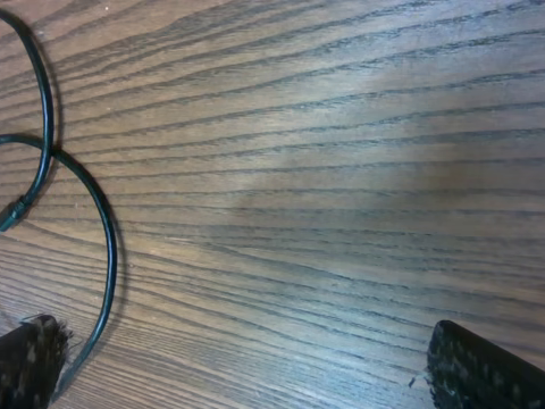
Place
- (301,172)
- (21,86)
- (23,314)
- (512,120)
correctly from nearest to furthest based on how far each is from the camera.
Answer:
(512,120) → (301,172) → (21,86) → (23,314)

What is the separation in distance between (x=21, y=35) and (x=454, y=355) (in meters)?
0.232

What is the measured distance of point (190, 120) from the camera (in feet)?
0.536

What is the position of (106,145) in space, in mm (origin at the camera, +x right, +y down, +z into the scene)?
(-85, -30, 183)

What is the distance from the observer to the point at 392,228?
14.5cm

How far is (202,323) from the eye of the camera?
7.41 inches

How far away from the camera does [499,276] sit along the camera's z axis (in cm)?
13.6

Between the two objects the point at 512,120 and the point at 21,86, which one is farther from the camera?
the point at 21,86

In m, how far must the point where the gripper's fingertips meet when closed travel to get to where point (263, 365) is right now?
0.097

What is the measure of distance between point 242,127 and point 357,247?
6.9cm

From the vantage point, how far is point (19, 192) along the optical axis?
21.4 cm

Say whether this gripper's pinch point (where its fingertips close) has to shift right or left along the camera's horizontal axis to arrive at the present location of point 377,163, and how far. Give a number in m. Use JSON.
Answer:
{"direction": "right", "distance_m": 0.045}

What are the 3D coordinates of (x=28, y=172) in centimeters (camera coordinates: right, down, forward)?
(-14.3, -1.9, 20.7)

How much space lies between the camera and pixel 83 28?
0.172 meters

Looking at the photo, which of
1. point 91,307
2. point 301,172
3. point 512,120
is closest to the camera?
point 512,120

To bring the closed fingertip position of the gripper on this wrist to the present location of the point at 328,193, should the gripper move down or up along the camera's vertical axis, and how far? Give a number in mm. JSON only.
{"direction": "up", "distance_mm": 39}

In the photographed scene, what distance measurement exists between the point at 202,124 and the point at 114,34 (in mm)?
61

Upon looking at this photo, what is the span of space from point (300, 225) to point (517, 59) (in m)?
0.093

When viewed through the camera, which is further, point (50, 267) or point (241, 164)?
point (50, 267)

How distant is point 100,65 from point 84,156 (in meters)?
0.048

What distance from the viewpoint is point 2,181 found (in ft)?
0.710

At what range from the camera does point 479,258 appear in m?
0.137

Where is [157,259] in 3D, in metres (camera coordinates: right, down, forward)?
(-0.060, 0.029, 0.189)

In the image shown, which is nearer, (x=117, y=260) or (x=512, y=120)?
(x=512, y=120)

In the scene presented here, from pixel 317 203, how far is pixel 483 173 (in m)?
0.060

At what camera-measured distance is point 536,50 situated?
117 mm

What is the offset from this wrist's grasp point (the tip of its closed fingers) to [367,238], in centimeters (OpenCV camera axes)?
(4.3, -2.1, 5.4)
